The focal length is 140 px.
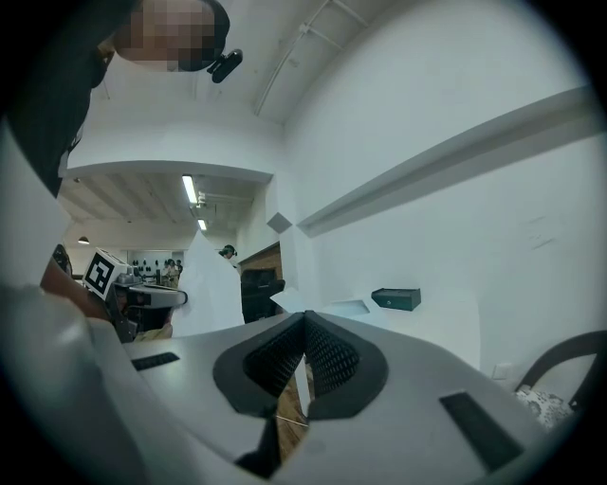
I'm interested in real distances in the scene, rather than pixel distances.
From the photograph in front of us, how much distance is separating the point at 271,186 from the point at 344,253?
3.776ft

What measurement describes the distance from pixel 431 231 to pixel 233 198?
3.759 m

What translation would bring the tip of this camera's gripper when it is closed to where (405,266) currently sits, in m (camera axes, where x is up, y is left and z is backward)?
(-0.078, -0.586, -0.620)

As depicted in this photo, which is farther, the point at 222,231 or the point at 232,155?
the point at 222,231

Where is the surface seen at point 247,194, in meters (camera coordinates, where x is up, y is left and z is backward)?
(1.268, 1.482, -3.457)

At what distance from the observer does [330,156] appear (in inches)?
40.20

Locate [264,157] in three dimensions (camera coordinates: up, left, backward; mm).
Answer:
(1039, 488, -1552)

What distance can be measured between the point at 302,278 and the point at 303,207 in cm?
69.6

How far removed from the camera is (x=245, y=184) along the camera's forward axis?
319.0cm

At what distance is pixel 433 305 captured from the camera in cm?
57.2

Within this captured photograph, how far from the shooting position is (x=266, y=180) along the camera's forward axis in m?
1.691

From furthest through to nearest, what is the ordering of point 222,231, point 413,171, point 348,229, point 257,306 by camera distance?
point 222,231, point 257,306, point 348,229, point 413,171

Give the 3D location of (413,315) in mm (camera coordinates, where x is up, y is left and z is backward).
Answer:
(-409, -613, -652)

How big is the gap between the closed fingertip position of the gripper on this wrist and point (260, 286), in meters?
1.178

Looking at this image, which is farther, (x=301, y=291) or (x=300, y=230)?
(x=300, y=230)

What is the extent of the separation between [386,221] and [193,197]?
152.80 inches

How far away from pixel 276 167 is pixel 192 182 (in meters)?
2.104

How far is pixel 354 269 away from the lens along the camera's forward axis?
1.055 metres

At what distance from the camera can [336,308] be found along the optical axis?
0.765 m

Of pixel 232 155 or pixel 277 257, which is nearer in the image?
pixel 232 155

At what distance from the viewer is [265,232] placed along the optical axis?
256.4cm

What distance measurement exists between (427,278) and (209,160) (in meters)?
2.030

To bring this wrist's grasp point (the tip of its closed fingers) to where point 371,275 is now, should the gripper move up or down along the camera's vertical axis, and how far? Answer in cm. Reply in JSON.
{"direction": "down", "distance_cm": 16.3}

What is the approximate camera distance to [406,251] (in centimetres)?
72.3

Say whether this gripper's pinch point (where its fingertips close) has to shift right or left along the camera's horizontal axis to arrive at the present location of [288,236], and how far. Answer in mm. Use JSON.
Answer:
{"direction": "left", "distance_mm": 168}

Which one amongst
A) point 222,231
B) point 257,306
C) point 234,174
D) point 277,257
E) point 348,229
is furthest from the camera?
point 222,231

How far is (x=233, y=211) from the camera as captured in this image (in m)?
4.456
